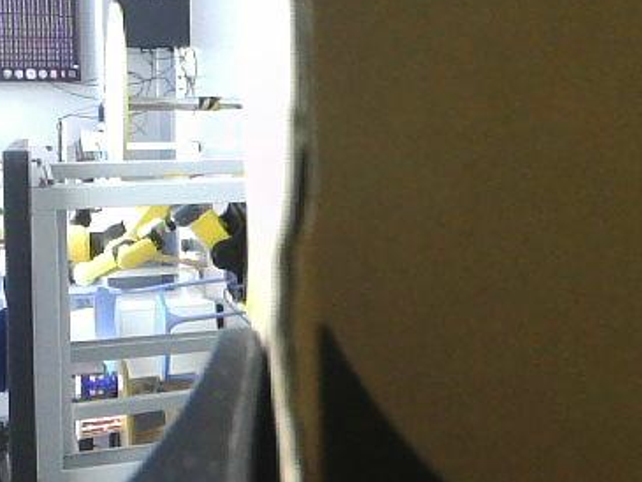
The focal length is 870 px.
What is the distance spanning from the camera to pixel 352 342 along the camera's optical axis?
123mm

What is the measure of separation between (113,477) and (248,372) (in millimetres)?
1805

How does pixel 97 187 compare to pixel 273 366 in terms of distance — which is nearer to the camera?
pixel 273 366

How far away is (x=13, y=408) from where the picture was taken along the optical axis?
1.674m

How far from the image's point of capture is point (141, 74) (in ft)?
20.365

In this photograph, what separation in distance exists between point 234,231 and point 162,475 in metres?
3.590

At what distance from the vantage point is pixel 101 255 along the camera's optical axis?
3.541 metres

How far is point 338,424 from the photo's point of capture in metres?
0.091

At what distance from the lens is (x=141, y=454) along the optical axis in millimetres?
1858

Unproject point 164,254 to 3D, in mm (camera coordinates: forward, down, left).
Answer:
(3563, 55, 644)

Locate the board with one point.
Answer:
[560, 134]

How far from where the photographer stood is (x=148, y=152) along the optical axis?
19.317 feet

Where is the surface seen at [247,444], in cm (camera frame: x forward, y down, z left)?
(8.8, 2.0, 0.7)

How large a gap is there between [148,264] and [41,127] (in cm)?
287.9

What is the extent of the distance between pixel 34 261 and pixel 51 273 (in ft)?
0.138

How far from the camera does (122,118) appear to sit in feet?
10.991
